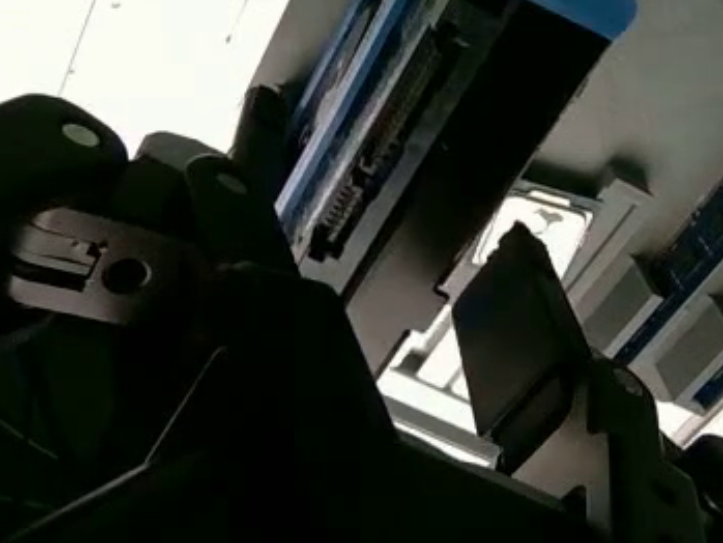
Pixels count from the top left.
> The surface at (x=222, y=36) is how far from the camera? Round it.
About 27 centimetres
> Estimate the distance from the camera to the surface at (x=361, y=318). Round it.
About 13 centimetres
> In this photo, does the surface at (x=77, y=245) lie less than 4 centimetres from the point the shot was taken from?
Nope
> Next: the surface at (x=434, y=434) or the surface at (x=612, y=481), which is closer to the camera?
The surface at (x=612, y=481)
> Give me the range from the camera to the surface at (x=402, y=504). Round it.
About 7 centimetres
